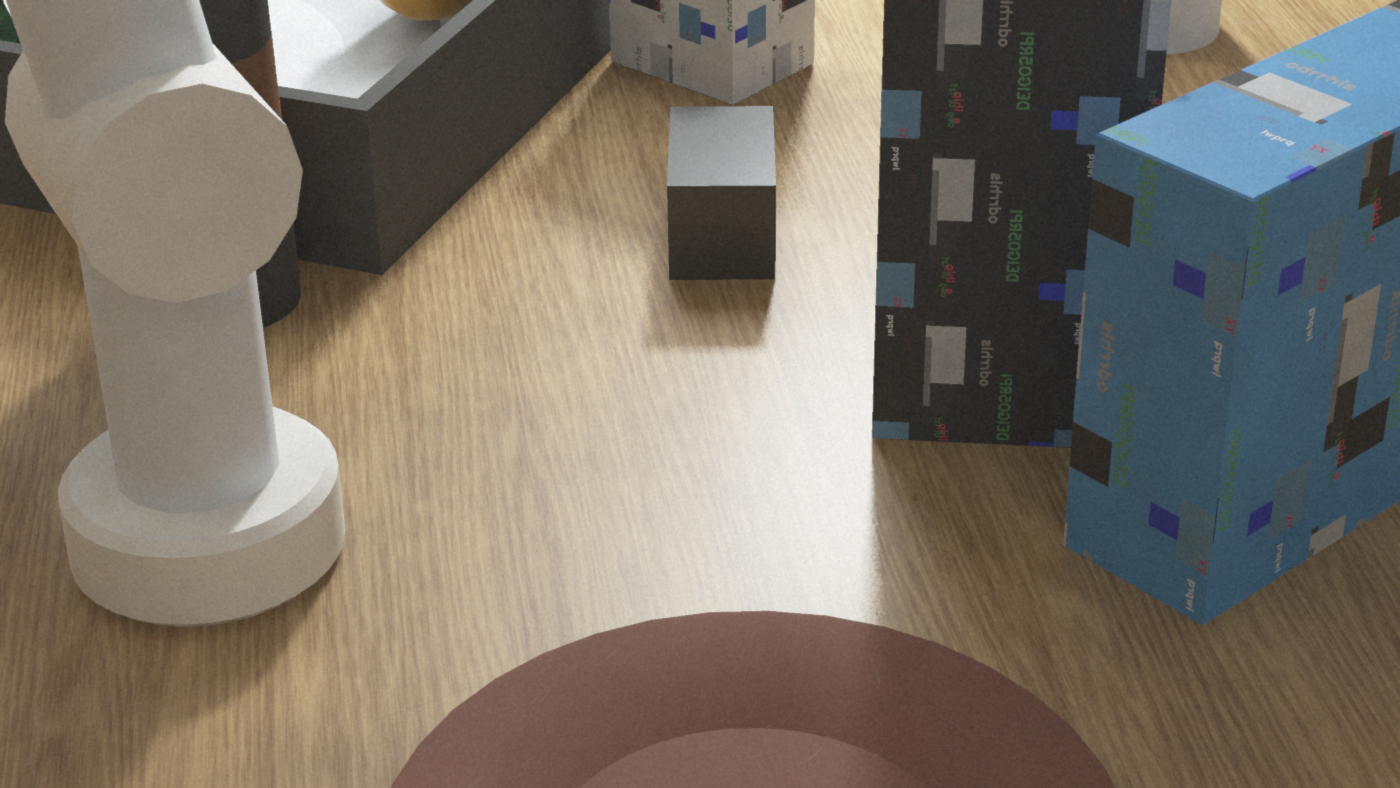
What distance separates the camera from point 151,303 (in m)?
0.772

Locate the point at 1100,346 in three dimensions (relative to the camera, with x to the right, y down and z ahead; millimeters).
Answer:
(130, -15, 801)

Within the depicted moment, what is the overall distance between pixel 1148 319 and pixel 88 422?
402 mm

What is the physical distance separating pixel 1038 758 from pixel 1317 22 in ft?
1.996

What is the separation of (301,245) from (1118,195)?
0.395 meters

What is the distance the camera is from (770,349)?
966 mm

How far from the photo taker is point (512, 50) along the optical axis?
110.2 centimetres

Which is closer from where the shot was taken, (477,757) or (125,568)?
(477,757)

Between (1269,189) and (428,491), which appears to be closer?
(1269,189)

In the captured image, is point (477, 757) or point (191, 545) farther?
point (191, 545)

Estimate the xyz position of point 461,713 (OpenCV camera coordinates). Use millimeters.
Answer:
(-73, 98, 757)

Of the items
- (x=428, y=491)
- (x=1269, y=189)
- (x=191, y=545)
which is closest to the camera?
(x=1269, y=189)

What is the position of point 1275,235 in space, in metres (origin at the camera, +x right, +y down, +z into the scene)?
(0.174, -0.048, 0.744)

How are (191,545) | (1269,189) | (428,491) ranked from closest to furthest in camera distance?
(1269,189) < (191,545) < (428,491)

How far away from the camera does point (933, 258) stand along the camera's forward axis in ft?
2.847

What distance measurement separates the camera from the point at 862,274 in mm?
1017

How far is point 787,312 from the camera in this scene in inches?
39.01

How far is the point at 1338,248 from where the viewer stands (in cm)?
77.2

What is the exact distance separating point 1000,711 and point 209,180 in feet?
0.952

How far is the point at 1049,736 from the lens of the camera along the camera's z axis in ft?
2.444

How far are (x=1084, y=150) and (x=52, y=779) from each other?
0.395 metres

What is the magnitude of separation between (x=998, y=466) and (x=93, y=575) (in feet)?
1.052

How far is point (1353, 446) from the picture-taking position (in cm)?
83.2
